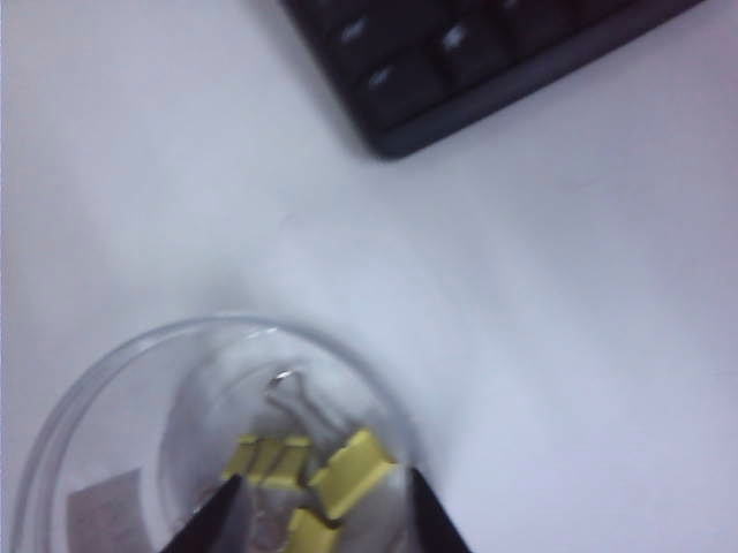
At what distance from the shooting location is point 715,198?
0.179 meters

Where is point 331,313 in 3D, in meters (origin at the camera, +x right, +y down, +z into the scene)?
(-0.017, 0.013, 0.186)

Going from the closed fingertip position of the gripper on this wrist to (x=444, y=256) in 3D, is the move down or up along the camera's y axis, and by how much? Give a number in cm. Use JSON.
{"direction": "up", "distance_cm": 4.6}

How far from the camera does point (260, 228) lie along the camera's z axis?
0.194 metres

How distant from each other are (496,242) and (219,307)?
0.336ft

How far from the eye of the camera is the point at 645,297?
0.579 ft

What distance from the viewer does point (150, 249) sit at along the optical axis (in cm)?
19.7

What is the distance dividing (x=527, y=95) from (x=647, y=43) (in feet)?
0.158

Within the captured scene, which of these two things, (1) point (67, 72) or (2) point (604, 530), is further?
(1) point (67, 72)

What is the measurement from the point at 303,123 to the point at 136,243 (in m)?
0.077

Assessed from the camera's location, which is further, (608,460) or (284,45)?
(284,45)

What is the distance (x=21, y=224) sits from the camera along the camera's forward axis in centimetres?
20.4

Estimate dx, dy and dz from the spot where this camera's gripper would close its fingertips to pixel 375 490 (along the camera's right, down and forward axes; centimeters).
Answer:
(0.8, 3.3, 8.0)

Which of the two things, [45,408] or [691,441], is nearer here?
[691,441]

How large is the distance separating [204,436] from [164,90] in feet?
0.435

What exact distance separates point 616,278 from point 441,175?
0.070 metres

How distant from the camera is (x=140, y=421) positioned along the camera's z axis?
188 millimetres

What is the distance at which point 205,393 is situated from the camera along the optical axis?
0.613ft

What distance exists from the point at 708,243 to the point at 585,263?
0.041 m

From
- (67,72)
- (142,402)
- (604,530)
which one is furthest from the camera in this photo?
(67,72)

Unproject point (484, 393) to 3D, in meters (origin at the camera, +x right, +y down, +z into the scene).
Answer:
(0.036, 0.039, 0.177)

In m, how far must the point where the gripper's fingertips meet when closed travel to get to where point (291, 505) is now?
0.084

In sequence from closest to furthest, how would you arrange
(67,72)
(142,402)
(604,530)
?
(604,530) → (142,402) → (67,72)

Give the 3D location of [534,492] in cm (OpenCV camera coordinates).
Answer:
(5.1, 7.0, 17.1)

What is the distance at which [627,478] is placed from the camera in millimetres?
169

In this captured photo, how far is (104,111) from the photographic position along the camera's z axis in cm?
20.7

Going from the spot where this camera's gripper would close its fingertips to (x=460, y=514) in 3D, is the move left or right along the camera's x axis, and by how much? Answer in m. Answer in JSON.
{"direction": "right", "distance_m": 0.036}
